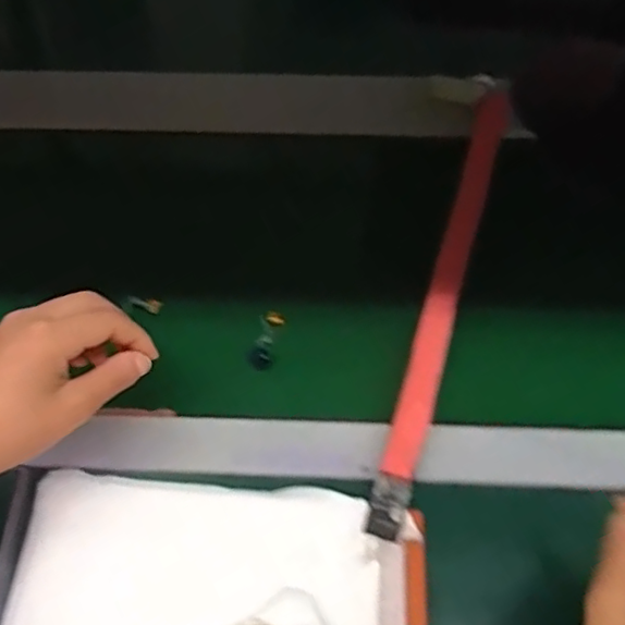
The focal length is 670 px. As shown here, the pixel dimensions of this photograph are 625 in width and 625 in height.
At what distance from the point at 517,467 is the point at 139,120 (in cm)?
48.0

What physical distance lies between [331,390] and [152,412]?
0.13 meters

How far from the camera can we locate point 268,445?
46.1cm

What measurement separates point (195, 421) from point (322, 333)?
0.404ft

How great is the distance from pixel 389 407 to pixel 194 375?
0.485ft

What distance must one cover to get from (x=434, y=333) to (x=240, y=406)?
15.4 centimetres

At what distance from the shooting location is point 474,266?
83.7 centimetres

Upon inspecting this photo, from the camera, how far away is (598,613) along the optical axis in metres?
0.33

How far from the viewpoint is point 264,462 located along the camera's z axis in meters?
0.45

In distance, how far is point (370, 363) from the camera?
499mm

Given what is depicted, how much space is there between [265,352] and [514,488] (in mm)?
203

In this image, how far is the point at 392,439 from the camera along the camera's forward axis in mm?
453

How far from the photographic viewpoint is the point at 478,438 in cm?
47.2

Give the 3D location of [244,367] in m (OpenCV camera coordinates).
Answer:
(-0.054, 0.044, 0.507)

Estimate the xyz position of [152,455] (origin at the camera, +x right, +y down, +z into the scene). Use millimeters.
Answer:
(-113, 101, 453)

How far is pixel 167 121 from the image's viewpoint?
664mm

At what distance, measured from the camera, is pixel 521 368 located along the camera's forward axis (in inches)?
20.70

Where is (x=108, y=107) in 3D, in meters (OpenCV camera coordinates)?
(-0.209, -0.205, 0.667)
